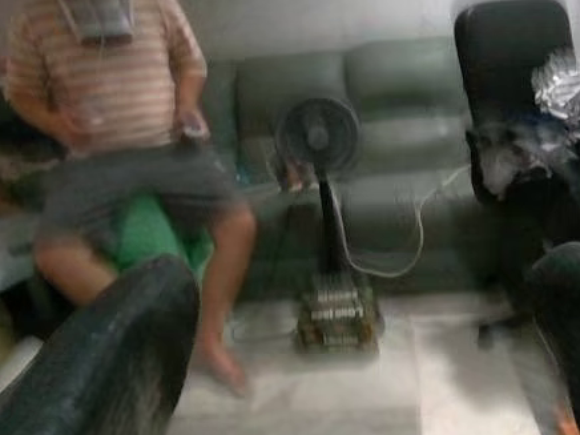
The distance between the lens and the point at (37, 109) is 131 cm.
The picture puts the point at (562, 346) at a depth of 9 cm.
Looking at the point at (180, 129) and the point at (133, 349), the camera sits closer to the point at (133, 349).
The point at (161, 393) has a depth from the camera of 8 cm.
From the viewpoint of this photo, the point at (125, 17) is 126 cm away.
The point at (169, 91) lies at roughly 137 cm from the camera.
The straight-line distance between the point at (125, 17) and the point at (133, 349) is 132 cm.
